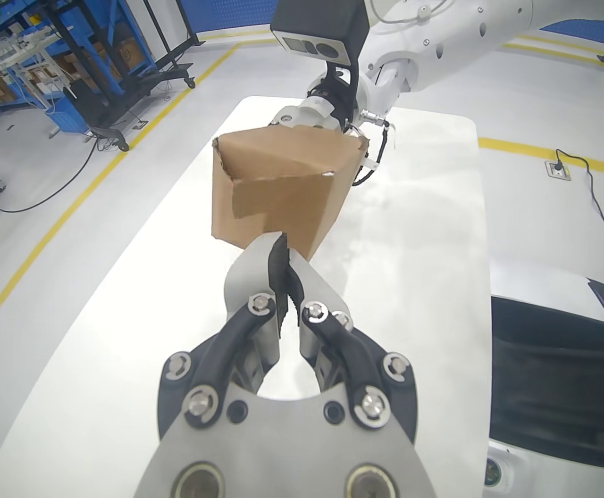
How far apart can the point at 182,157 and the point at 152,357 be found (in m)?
1.606

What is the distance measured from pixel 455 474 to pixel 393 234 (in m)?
0.309

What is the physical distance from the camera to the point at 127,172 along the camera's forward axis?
1.608 m

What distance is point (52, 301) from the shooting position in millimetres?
1174

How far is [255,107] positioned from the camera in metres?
0.605

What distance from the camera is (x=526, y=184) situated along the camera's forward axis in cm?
109.3

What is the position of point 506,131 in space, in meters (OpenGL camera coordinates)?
(1.334, 0.739, -1.280)

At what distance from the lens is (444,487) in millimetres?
213

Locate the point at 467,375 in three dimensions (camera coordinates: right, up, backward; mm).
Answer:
(220, -152, -264)

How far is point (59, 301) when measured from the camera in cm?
116.3

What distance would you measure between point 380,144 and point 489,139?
135.4 cm

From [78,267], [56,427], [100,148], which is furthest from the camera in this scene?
[100,148]

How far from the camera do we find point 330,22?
0.145 meters

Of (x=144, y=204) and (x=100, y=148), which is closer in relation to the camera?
(x=144, y=204)

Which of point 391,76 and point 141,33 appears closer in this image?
point 391,76

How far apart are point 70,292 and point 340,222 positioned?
1540 mm

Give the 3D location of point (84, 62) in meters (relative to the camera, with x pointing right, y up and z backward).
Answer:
(-1.588, 1.479, -1.570)

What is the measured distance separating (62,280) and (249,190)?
1.698 meters

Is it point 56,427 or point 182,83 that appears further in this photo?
point 182,83

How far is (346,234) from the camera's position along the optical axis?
380 millimetres

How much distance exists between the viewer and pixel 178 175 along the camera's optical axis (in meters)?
1.490

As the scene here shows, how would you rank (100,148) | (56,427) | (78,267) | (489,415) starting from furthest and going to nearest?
(100,148), (78,267), (56,427), (489,415)

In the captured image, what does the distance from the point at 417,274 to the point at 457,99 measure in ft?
6.163
